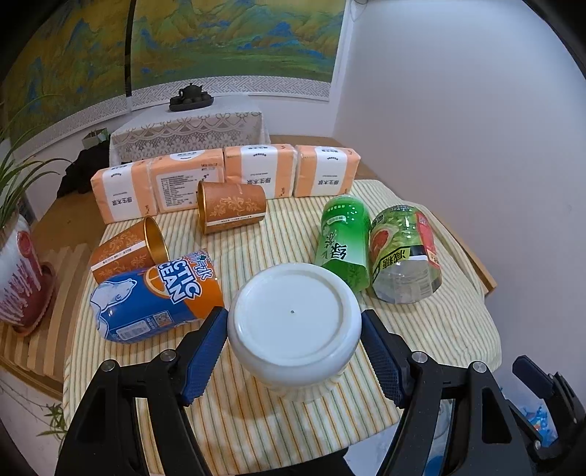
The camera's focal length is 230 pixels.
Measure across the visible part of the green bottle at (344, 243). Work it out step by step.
Actual span ≈ 5.5 cm
Edges: (319, 243), (368, 243)
Span in the image = 368 - 319 = 49 px
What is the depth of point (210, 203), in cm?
25.4
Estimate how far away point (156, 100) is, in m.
1.106
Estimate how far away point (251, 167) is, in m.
0.323
